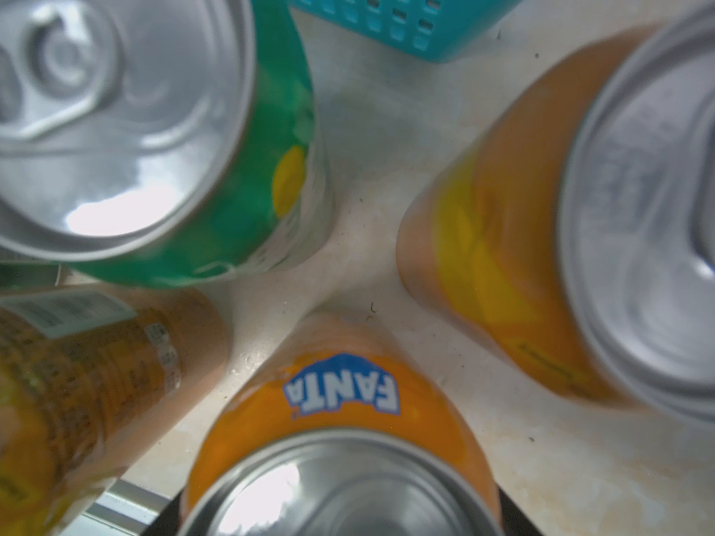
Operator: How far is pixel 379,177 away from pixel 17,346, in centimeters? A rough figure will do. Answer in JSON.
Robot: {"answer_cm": 14}
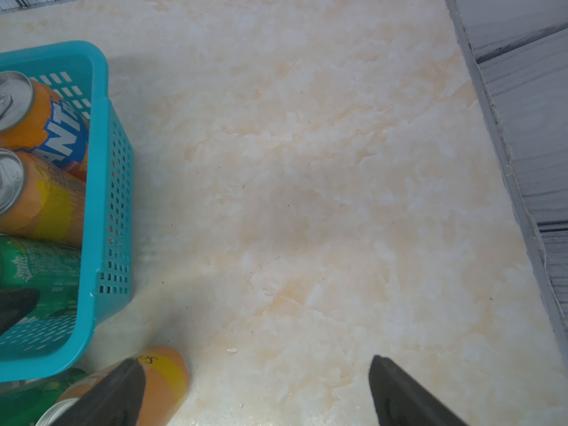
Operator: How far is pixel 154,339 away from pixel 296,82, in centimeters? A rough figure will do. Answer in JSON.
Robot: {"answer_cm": 33}
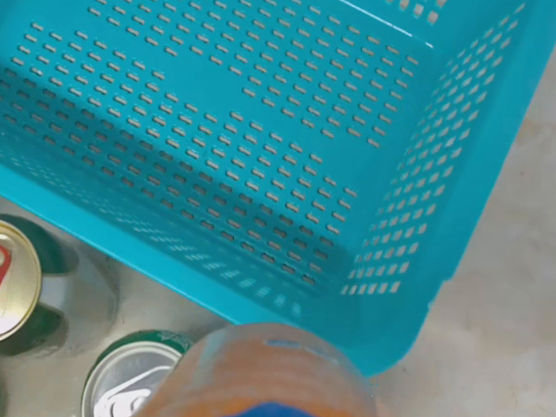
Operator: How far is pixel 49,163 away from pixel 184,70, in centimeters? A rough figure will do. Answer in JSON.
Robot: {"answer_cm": 11}
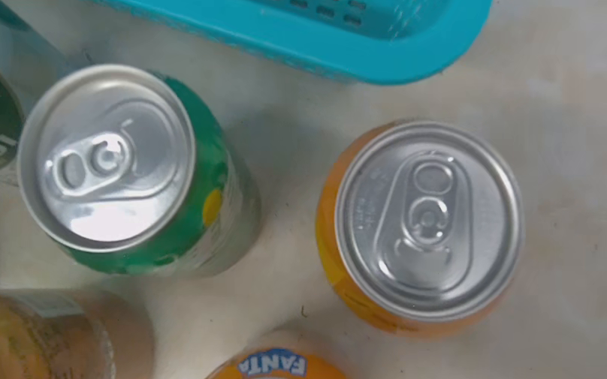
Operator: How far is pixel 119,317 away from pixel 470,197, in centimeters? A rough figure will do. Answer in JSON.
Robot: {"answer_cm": 17}
